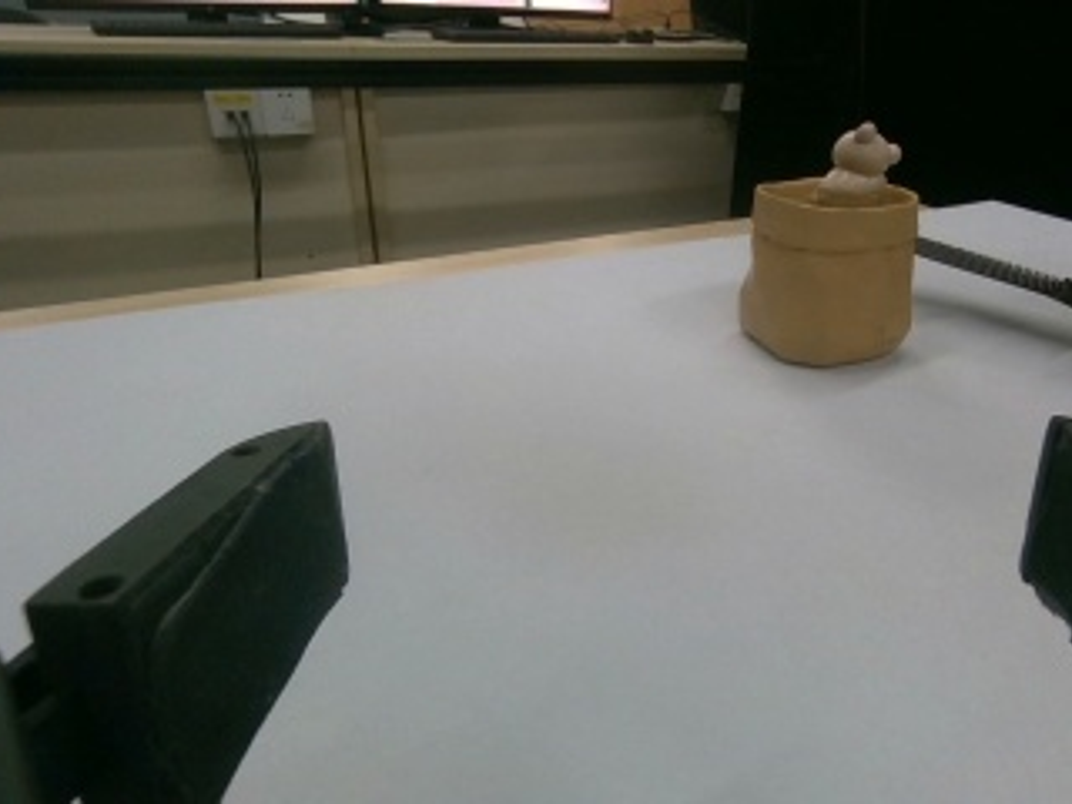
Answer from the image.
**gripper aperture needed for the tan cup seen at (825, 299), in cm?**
~7.6 cm

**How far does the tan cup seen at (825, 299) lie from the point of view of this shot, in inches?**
~13.3 in

